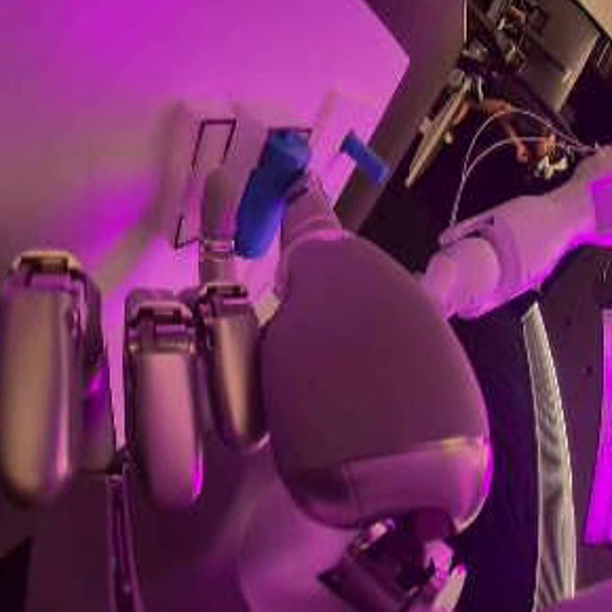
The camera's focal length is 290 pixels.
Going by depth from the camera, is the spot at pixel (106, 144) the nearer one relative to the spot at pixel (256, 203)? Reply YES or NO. YES
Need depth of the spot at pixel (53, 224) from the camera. 71mm
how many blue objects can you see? two
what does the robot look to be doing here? picking up or placing an object
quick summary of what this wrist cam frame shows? A metallic robot hand holds a blue object over a pale table with black outlines on it, all under purple light, with another robot arm off to the right.
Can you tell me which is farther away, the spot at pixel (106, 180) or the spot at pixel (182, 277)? the spot at pixel (182, 277)
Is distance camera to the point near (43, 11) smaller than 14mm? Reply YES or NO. NO
